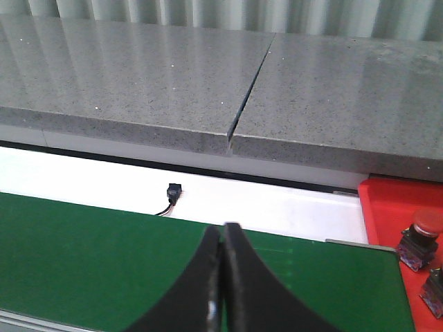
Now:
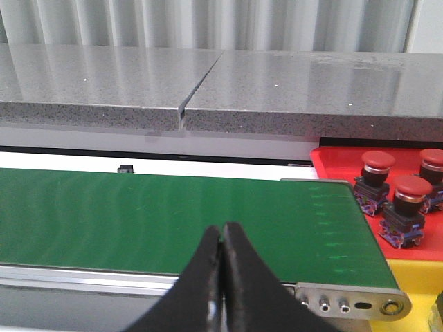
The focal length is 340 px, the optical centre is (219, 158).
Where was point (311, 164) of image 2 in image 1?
[358, 195]
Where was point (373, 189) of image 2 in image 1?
[420, 249]
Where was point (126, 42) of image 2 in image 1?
[174, 18]
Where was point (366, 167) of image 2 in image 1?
[415, 226]
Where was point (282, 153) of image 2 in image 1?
[328, 181]
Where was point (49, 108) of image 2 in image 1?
[105, 124]
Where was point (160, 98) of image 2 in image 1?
[209, 117]
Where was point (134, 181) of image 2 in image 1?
[185, 230]
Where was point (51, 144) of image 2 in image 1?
[106, 152]
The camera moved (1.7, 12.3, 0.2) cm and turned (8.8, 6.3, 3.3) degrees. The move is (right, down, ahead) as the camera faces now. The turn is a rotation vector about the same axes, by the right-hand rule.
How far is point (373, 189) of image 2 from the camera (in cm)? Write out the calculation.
Match in image 1: (420, 249)
Lens distortion: small
Without the rotation = (420, 249) rotated by (-8.8, -6.3, -3.3) degrees = (387, 290)
Shift in y = 290 - 189 = 101 px
Pixels from centre = 290 - 158 = 132 px
Depth = (focal length · move down - pixels from centre · move ahead) / shift = (340 · 12.3 - 132 · 0.2) / 101 = (4182 - 26.4) / 101 = 4155.6 / 101 = 41.1 cm
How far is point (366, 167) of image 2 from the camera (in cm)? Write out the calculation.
Match in image 1: (415, 226)
Lens distortion: small
Without the rotation = (415, 226) rotated by (-8.8, -6.3, -3.3) degrees = (379, 267)
Shift in y = 267 - 167 = 100 px
Pixels from centre = 267 - 158 = 109 px
Depth = (focal length · move down - pixels from centre · move ahead) / shift = (340 · 12.3 - 109 · 0.2) / 100 = (4182 - 21.8) / 100 = 4160.2 / 100 = 41.6 cm
